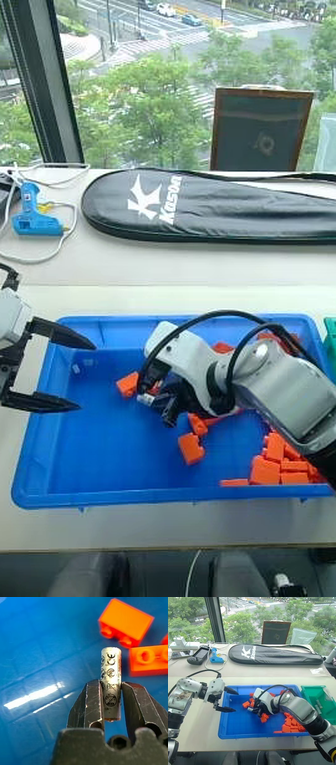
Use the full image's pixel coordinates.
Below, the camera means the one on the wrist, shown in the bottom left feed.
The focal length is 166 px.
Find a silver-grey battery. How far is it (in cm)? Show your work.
Pixel: (111, 676)
Endpoints: (110, 647), (110, 721)
Span in pixels = 721 - 647 = 74 px
Actual span ~ 5.1 cm
Depth = focal length * actual span / span in pixels = 166 * 5.1 / 74 = 11.4 cm
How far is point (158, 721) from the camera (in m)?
0.068
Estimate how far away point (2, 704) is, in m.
0.132
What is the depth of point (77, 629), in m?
0.139
